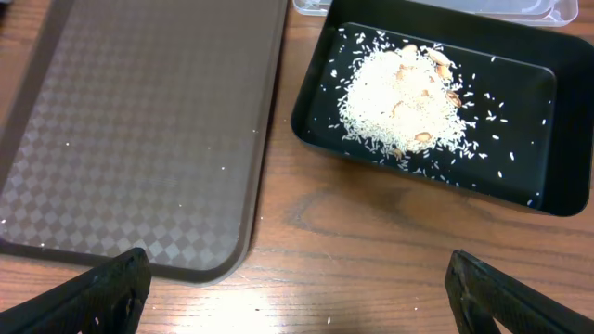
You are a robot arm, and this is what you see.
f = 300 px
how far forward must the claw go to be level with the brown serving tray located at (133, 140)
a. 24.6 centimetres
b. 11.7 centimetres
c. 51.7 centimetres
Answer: a
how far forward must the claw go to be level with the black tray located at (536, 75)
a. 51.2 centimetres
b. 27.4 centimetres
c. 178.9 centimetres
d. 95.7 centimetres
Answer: b
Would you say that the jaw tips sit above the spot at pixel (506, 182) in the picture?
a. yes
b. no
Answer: b
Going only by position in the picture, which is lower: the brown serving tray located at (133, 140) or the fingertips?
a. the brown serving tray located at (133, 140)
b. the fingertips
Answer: b
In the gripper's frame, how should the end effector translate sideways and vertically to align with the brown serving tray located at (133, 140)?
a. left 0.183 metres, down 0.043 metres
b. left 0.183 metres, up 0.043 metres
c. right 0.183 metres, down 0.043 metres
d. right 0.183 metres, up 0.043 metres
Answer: a
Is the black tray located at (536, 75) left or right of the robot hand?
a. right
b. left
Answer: a
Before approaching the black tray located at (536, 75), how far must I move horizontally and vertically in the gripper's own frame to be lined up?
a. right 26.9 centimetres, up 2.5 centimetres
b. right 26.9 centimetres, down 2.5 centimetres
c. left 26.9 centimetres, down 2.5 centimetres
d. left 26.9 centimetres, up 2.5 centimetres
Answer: a
